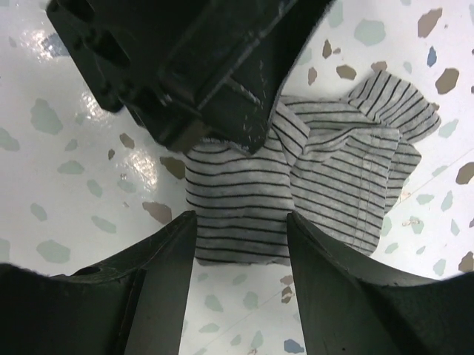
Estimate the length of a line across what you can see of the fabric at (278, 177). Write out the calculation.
Actual size: about 14.7 cm
Edge pixels: (187, 192), (420, 155)
Apparent size = sqrt((420 - 187)^2 + (192 - 155)^2) = 236 px
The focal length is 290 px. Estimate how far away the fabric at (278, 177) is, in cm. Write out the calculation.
Depth = focal length * actual size / apparent size = 290 * 14.7 / 236 = 18.1 cm
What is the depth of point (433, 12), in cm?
18.3
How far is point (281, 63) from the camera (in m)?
0.105
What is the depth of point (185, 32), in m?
0.052
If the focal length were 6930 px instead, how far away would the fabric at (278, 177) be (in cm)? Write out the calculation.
Depth = focal length * actual size / apparent size = 6930 * 14.7 / 236 = 431.7 cm
